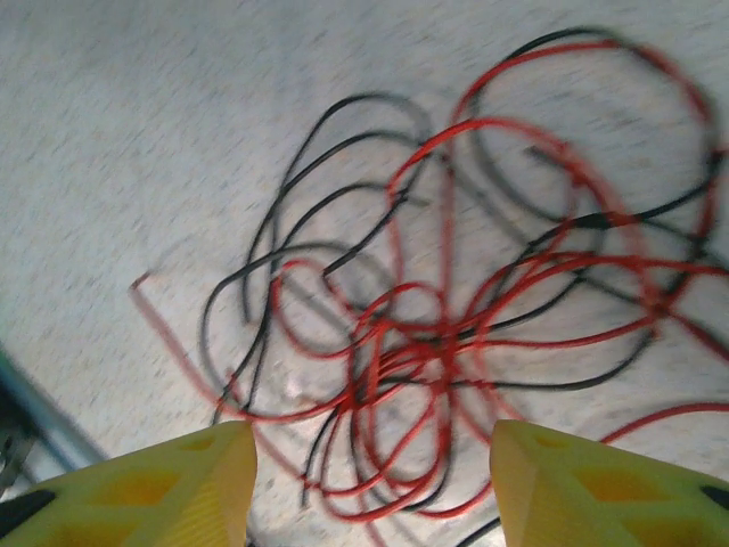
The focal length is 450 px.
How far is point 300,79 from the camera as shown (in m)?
0.260

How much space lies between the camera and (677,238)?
0.616ft

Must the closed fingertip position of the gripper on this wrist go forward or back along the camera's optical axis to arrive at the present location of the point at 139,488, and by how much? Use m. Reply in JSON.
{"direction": "back", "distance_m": 0.020}

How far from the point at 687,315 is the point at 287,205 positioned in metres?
0.201

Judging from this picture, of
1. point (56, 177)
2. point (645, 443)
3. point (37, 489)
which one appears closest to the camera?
point (37, 489)

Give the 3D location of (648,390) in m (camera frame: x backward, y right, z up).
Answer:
(-0.187, 0.120, -0.048)

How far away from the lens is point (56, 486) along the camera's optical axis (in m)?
0.066

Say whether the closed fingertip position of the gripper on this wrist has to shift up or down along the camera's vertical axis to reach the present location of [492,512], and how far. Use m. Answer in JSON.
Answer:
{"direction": "down", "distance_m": 0.074}

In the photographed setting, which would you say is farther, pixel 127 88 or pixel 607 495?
pixel 127 88

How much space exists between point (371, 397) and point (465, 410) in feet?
0.149

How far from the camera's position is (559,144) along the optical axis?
207 millimetres

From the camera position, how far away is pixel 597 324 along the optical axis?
0.643 feet

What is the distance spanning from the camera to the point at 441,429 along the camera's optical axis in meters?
0.208

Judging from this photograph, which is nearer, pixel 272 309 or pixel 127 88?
pixel 272 309

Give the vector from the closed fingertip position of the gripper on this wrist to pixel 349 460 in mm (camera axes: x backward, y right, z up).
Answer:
(-137, -10, -60)

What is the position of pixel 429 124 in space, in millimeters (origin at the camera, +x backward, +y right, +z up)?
(-230, 33, 79)

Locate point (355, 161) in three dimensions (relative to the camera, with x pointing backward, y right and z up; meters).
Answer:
(-0.243, -0.006, 0.064)

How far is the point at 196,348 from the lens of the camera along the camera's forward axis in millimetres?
270

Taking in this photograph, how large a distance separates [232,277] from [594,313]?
193 millimetres

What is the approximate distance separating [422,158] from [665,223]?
0.114 metres

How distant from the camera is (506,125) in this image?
21.6cm

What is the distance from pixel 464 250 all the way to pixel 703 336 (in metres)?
0.104

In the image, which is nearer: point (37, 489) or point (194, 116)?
point (37, 489)

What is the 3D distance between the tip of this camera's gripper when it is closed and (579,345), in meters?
0.129

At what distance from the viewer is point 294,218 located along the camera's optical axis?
0.832 feet

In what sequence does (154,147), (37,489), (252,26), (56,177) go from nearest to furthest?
(37,489)
(252,26)
(154,147)
(56,177)

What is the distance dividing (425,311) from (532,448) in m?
0.147
